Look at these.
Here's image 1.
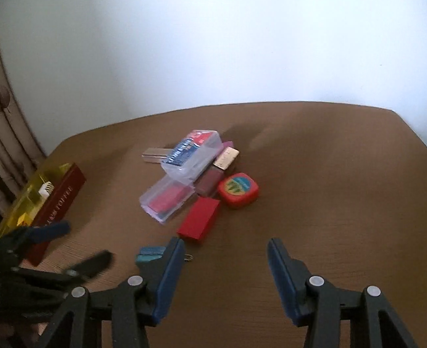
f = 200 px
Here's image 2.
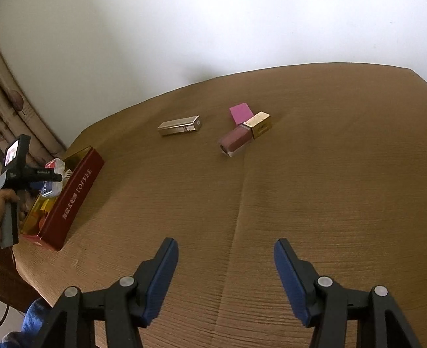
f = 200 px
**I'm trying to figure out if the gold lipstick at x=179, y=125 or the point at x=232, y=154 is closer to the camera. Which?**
the point at x=232, y=154

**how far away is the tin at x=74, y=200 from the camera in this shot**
33.3 centimetres

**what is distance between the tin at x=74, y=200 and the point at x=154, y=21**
47.6 centimetres

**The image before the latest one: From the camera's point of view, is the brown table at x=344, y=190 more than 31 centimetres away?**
no

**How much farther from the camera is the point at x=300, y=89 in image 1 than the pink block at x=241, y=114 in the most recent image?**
15.2 centimetres

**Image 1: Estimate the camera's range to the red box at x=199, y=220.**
23.9 centimetres

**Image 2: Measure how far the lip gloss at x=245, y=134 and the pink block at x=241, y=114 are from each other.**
5.5 centimetres

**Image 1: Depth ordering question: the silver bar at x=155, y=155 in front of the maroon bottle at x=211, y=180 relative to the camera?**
no

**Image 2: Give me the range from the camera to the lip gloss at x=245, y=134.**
27.6 centimetres

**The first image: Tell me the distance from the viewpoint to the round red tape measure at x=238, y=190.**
25.5 centimetres

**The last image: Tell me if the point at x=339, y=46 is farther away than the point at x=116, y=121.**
no

